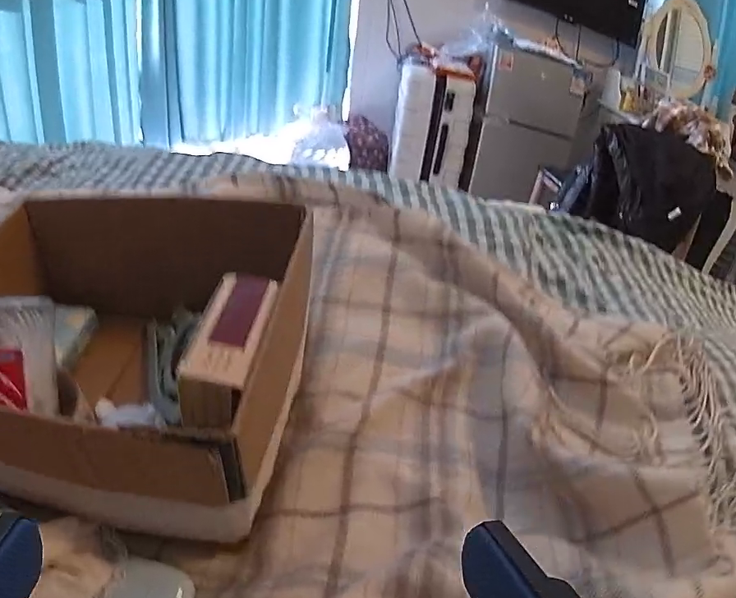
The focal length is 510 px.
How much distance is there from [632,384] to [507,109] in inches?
68.49

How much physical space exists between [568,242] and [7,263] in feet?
1.843

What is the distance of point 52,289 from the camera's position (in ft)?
1.168

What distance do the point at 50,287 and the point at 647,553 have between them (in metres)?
0.458

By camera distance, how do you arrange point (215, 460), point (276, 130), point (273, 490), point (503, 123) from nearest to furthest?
1. point (215, 460)
2. point (273, 490)
3. point (503, 123)
4. point (276, 130)

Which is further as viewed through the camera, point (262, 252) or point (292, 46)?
point (292, 46)

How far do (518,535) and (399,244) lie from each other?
274 mm

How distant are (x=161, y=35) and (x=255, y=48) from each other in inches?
17.64

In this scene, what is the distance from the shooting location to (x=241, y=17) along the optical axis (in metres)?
2.069

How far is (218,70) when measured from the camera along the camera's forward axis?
220.6 cm

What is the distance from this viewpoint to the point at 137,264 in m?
0.344

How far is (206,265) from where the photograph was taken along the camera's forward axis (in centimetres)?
34.4

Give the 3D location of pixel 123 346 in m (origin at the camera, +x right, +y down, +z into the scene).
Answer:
(-0.180, 0.032, 0.344)

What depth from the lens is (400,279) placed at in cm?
42.2

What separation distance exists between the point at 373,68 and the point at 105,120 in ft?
3.869

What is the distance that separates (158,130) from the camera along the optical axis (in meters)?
2.272

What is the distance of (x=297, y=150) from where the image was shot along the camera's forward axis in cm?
170.6

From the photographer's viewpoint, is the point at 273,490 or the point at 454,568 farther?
the point at 273,490

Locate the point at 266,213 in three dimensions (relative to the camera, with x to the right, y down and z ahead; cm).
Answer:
(-6.4, -5.6, 32.0)

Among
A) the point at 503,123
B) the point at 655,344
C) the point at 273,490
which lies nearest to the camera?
the point at 273,490

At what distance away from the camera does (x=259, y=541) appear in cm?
24.5

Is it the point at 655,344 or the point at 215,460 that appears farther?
the point at 655,344

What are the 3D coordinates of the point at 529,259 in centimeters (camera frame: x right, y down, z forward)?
(16.9, -4.3, 50.9)
